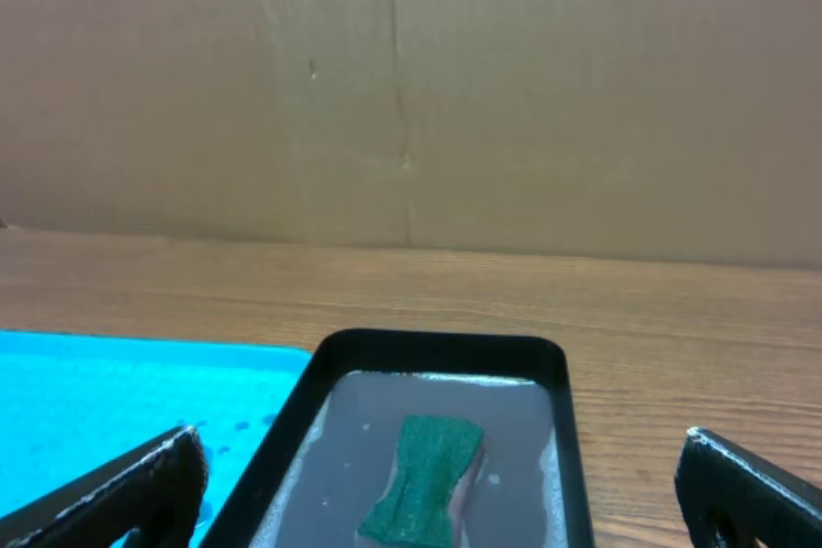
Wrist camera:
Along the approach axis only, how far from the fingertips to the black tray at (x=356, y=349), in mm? 269 millimeters
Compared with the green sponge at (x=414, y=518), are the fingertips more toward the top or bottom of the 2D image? top
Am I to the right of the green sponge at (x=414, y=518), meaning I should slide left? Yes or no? yes
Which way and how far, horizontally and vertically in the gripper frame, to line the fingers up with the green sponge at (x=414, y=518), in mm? left: 14 millimeters, down: 165 millimeters
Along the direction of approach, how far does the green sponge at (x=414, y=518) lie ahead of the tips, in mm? 118 millimeters
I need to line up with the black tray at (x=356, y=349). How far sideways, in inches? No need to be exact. left: 3 inches
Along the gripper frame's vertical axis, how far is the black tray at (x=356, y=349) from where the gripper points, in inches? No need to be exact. down: 6 inches
